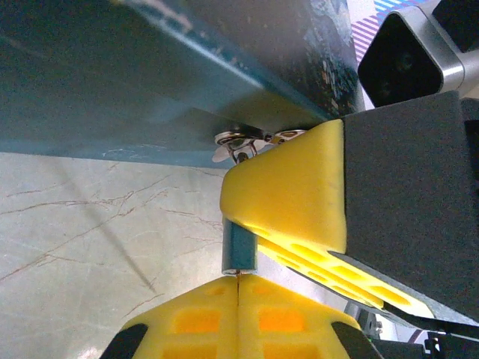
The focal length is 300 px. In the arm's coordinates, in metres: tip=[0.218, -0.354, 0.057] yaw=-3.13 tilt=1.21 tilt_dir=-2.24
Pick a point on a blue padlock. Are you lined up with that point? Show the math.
Blue padlock: at (239, 253)
Where the gripper would land if lowered straight down: (237, 291)
Error right in the image ≈ -0.006 m
Error up in the image ≈ 0.011 m
Image right, in the arm's axes = (cos(yaw), sin(yaw)) = (cos(-3.13), sin(-3.13)) = (-1.000, -0.012)
Image up, in the arm's axes = (-sin(yaw), cos(yaw)) = (0.012, -1.000)
Move = error right × image right + error up × image up = -0.006 × (-1.000, -0.012) + 0.011 × (0.012, -1.000) = (0.006, -0.011) m
Target = tip + move = (0.218, -0.354) + (0.006, -0.011) = (0.224, -0.365) m
Length of the move = √(0.006² + (-0.011)²) = 0.013 m
Lined up (within 0.02 m)? 0.013 < 0.02, so yes
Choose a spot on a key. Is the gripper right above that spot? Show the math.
Key: at (240, 142)
Where the gripper would land if lowered straight down: (237, 291)
Error right in the image ≈ -0.005 m
Error up in the image ≈ 0.049 m
Image right, in the arm's axes = (cos(yaw), sin(yaw)) = (cos(-3.13), sin(-3.13)) = (-1.000, -0.012)
Image up, in the arm's axes = (-sin(yaw), cos(yaw)) = (0.012, -1.000)
Move = error right × image right + error up × image up = -0.005 × (-1.000, -0.012) + 0.049 × (0.012, -1.000) = (0.006, -0.049) m
Target = tip + move = (0.218, -0.354) + (0.006, -0.049) = (0.224, -0.403) m
Length of the move = √(0.006² + (-0.049)²) = 0.049 m
Lined up (within 0.02 m)? 0.049 ≥ 0.02, so no
